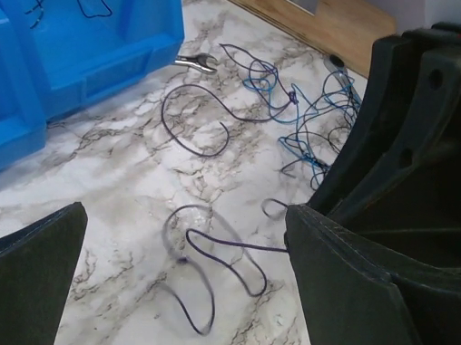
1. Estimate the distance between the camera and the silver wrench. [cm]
Approximately 41.2 centimeters.
